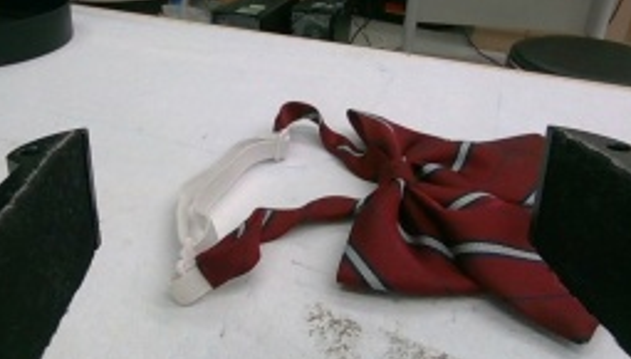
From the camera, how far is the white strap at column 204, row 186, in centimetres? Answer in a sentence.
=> The z-distance from the camera to the white strap at column 204, row 186 is 24.5 centimetres.
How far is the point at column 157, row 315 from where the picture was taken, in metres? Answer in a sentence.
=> The distance between the lens and the point at column 157, row 315 is 0.182 metres.
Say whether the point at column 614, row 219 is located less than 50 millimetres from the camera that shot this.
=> no
